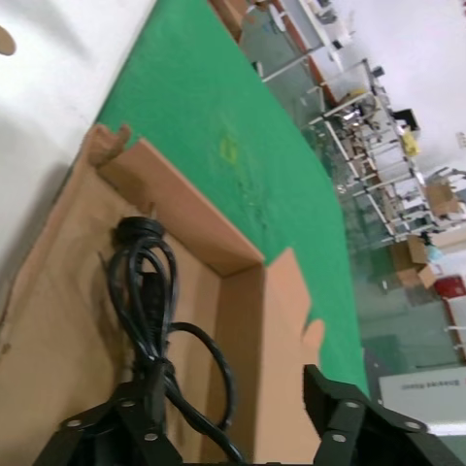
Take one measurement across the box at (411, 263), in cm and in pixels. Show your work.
Actual size ~ 58.9 cm
Opposite edges: (403, 241), (419, 284)
Size in the image = sqrt((419 - 403)**2 + (284 - 241)**2) = 46 px
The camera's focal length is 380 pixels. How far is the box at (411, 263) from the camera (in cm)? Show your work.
Depth = focal length * actual size / size in the image = 380 * 58.9 / 46 = 486.6 cm
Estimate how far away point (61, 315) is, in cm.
24.2
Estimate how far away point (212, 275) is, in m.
0.387
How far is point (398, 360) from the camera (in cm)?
359.3
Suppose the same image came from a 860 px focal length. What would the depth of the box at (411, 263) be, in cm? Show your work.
Depth = focal length * actual size / size in the image = 860 * 58.9 / 46 = 1101.2 cm
